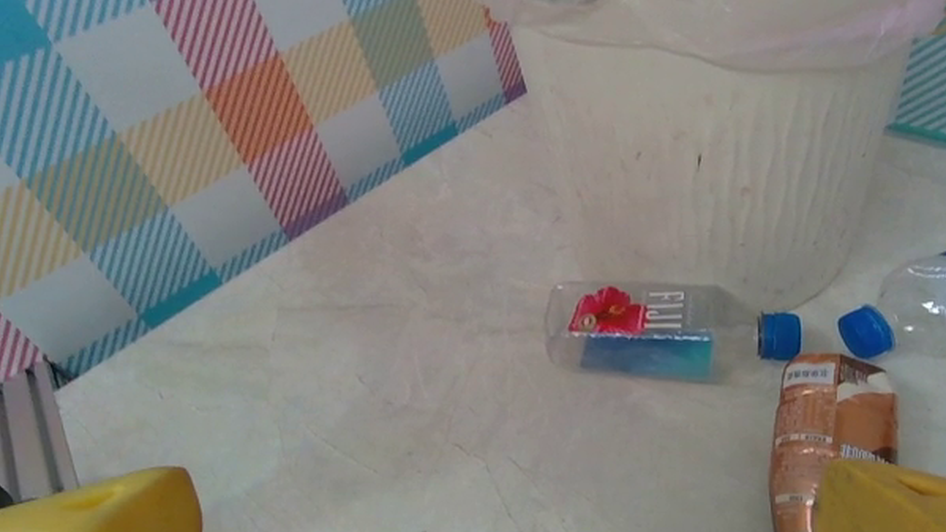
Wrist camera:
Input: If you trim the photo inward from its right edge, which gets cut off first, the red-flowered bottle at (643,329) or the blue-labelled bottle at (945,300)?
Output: the blue-labelled bottle
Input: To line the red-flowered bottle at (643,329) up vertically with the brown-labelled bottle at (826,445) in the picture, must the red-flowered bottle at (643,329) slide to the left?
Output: no
